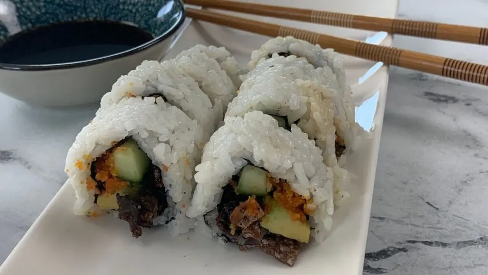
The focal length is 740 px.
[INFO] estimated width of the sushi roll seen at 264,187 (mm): 47
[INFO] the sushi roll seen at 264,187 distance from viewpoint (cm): 23
